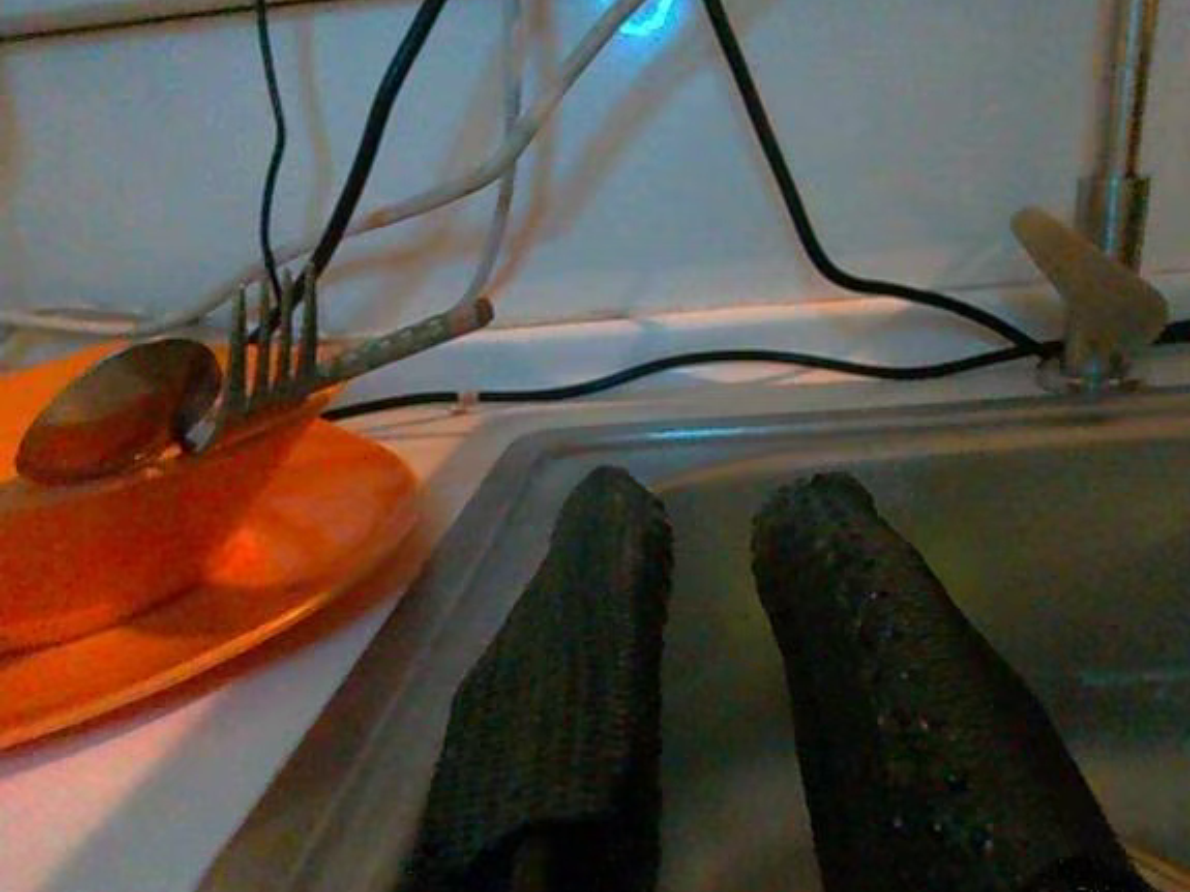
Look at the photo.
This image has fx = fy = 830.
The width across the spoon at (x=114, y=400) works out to 2.6 cm.
